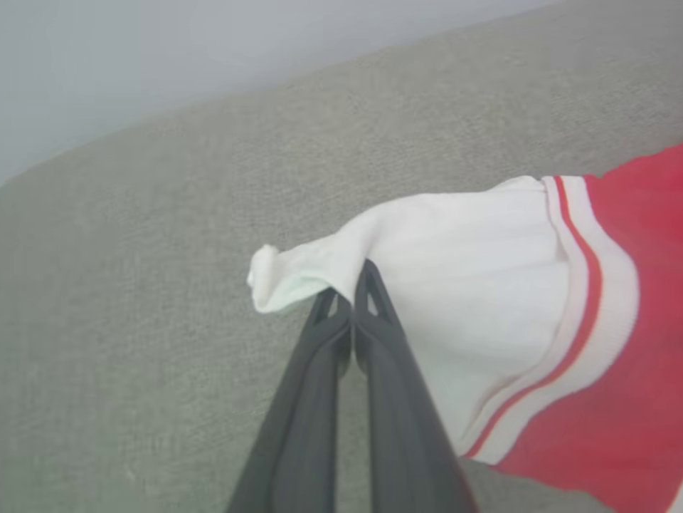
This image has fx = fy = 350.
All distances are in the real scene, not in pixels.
The segment joining the point at [157, 135] and the point at [149, 492] has a length of 26 cm.
The segment joining the point at [577, 486] and the point at [651, 415] has a length of 4 cm.
The segment joining the point at [69, 411] and the point at [256, 74] has a length of 41 cm.
